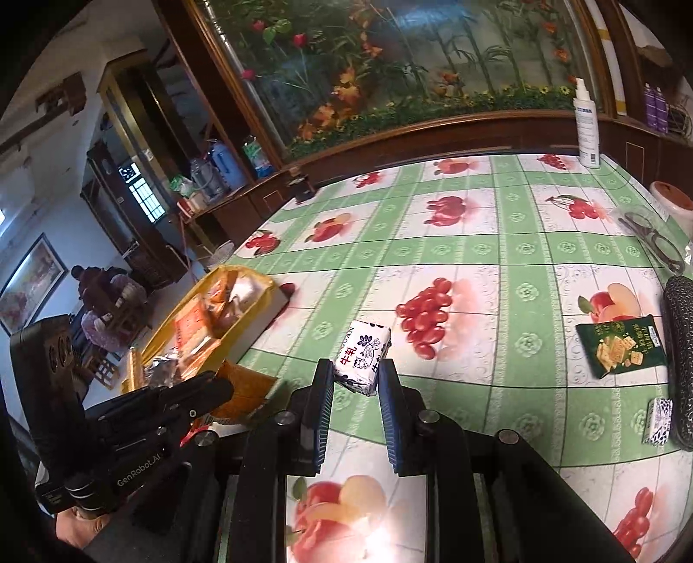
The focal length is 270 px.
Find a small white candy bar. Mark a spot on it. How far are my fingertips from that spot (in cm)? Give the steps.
Where the fingertips would meet: at (355, 372), depth: about 12.9 cm
Small white candy bar: at (367, 341), depth: about 12.4 cm
Ahead = object depth - fingertip depth = 12.4 - 12.9 = -0.5 cm
Right of the fingertips: about 0.5 cm
Down from the fingertips: about -1.7 cm
Distance = sqrt(ahead^2 + right^2 + down^2) = sqrt((-0.5)^2 + 0.5^2 + (-1.7)^2) = 1.8 cm
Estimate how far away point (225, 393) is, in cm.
16.5
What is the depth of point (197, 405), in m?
0.142
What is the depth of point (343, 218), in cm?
46.8
